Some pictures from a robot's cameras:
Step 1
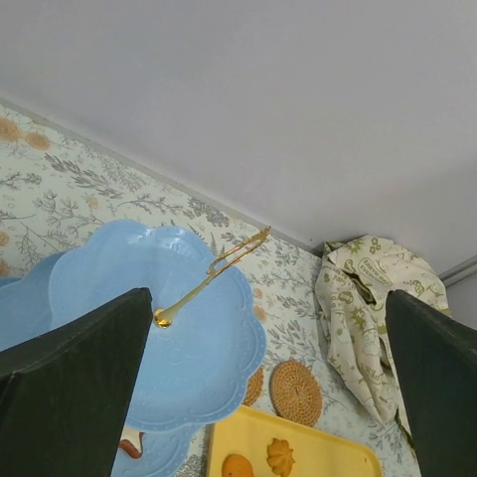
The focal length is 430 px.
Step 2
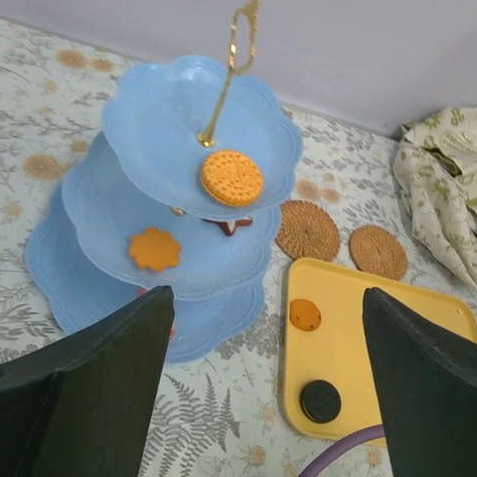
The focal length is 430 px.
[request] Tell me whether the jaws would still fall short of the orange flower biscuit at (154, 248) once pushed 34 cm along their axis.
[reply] No.
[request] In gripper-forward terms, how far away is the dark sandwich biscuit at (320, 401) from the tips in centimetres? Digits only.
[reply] 8.6
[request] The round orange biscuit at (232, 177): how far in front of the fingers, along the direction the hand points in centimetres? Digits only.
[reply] 15.9
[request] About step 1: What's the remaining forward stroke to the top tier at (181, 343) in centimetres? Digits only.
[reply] 5.6
